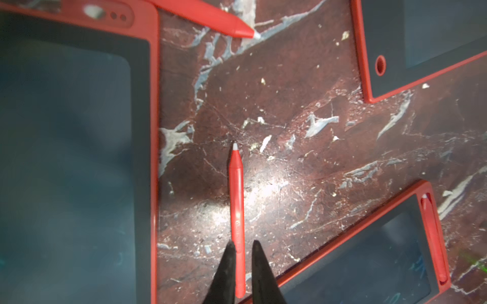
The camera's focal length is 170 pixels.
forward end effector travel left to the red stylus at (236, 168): 2.9 cm
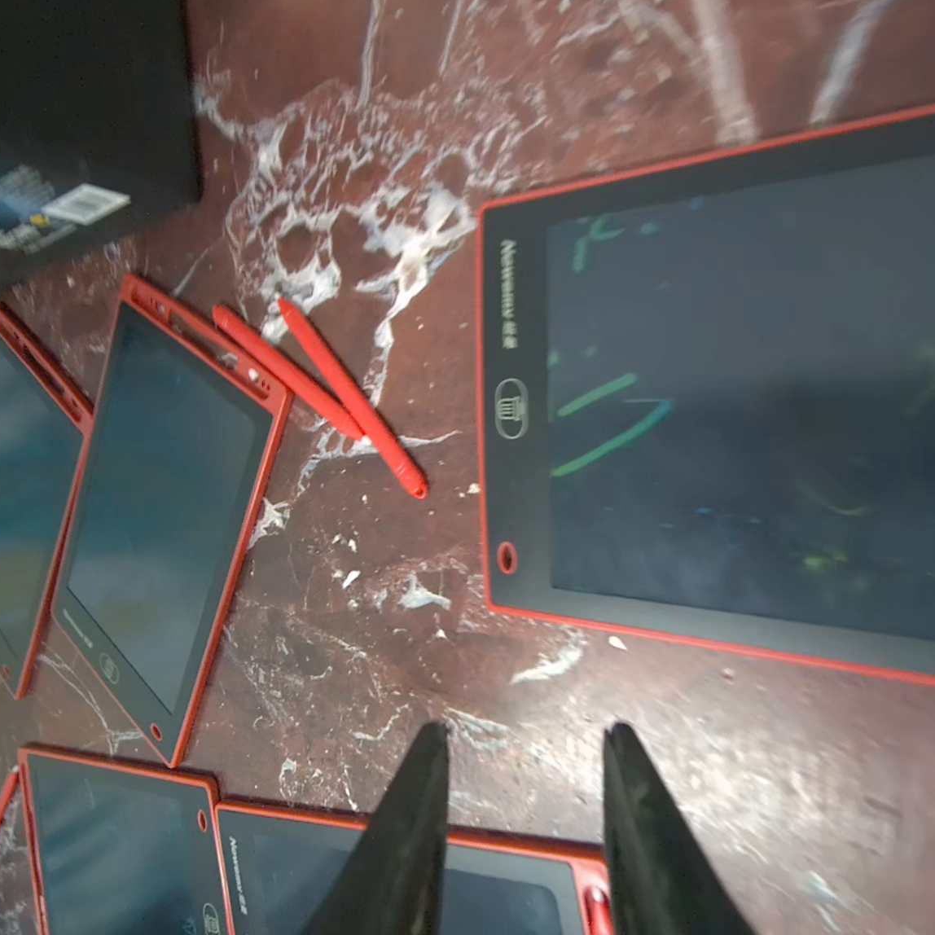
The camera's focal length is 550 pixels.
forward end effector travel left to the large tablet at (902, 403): 7.6 cm
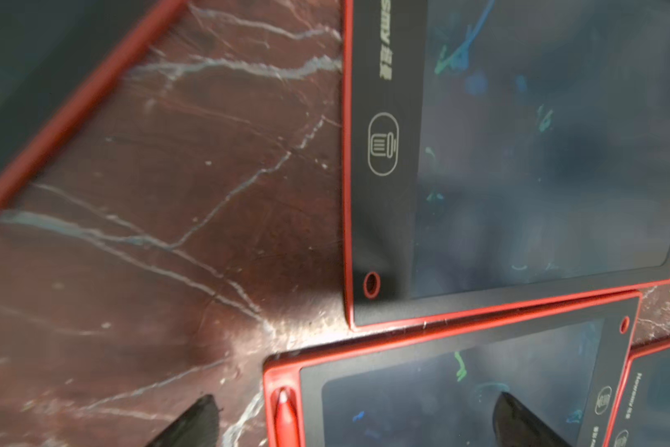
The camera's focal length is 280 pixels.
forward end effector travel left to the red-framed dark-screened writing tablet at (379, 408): 2.6 cm
